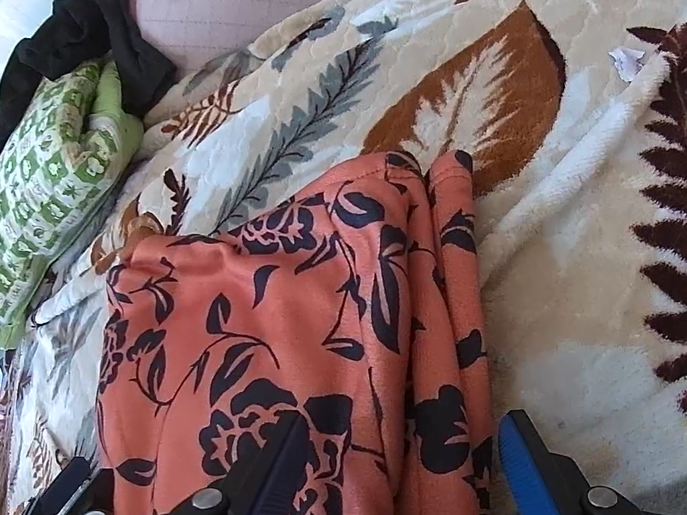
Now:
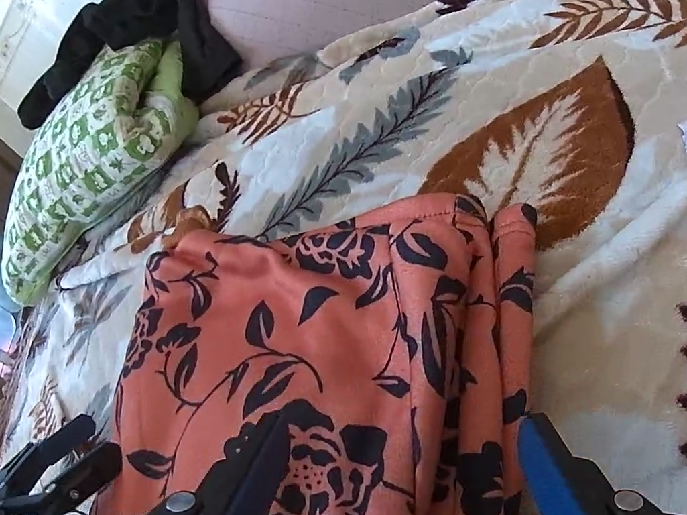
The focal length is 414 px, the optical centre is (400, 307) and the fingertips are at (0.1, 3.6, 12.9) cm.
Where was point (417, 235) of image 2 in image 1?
[350, 194]
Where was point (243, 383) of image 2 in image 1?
[206, 372]
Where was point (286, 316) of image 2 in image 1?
[242, 302]
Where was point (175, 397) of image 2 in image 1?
[151, 401]
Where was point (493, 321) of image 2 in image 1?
[433, 265]
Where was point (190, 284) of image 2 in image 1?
[150, 291]
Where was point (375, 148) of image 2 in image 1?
[311, 127]
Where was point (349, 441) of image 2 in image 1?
[316, 413]
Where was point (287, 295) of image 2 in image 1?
[241, 282]
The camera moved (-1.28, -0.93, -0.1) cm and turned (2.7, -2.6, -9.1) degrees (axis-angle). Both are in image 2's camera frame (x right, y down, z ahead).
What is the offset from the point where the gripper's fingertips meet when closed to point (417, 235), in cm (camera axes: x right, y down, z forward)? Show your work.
Same point in image 1: (350, 194)
Lens distortion: small
Corrected for the turn = (350, 194) rotated by (-2.7, 2.6, 9.1) degrees = (386, 210)
Disparity in x = 386 - 417 = -31 px
Pixels from centre = 386 - 400 = -14 px
Depth = (focal length × move right - pixels from centre × move ahead) / disparity = (414 × (-1.28) - (-14) × (-0.1)) / (-31) = (-529.92 - 1.4) / (-31) = -531.32 / (-31) = 17.1 cm
Right of the camera = (x - centre x) × depth / focal length = (417 - 400) × 17.1 / 414 = 0.7 cm
Down from the camera = (y - centre y) × depth / focal length = (235 - 307) × 17.1 / 414 = -3.0 cm
From the fingertips = (right, down, depth) - fingertips = (0.7, -3.0, 17.1) - (0.1, 3.6, 12.9) = (0.6, -6.6, 4.2) cm
If I closed now, would that point be between the fingertips? no
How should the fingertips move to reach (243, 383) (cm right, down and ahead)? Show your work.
Same point in image 1: (206, 372)
Lens distortion: too large to triangulate
Estimated depth ≈ 16.6 cm
Right of the camera ≈ -6.7 cm
Down from the camera ≈ 3.3 cm
From the fingertips = (right, down, depth) - fingertips = (-6.7, 3.3, 16.6) - (0.1, 3.6, 12.9) = (-6.8, -0.3, 3.7) cm
If I closed now, would that point be between the fingertips? no
